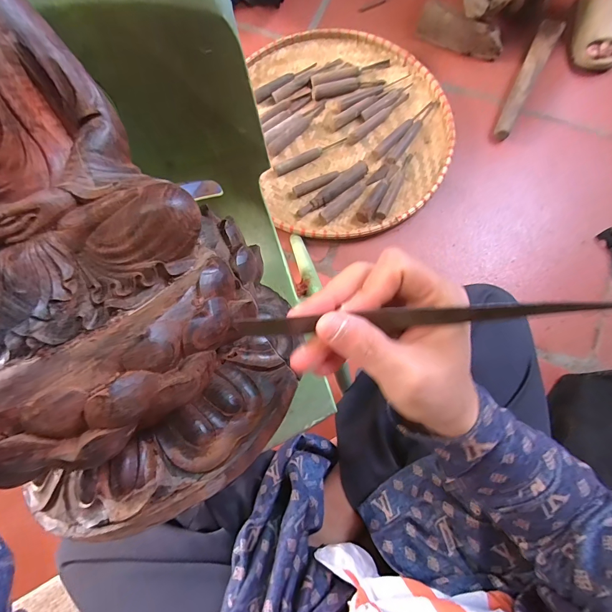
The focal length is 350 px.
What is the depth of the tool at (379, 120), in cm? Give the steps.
Opposite edges: (346, 143), (408, 95)
Actual span across the view ≈ 17.0 cm
Apparent span = √((408 − 346)² + (143 − 95)²) = 78 px
Distance = focal length × actual span ÷ apparent span = 350 × 17.0 ÷ 78 = 76.3 cm
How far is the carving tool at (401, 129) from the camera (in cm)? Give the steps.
Opposite edges: (369, 161), (432, 101)
Actual span across the view ≈ 18.8 cm
Apparent span = √((432 − 369)² + (161 − 101)²) = 87 px
Distance = focal length × actual span ÷ apparent span = 350 × 18.8 ÷ 87 = 75.6 cm
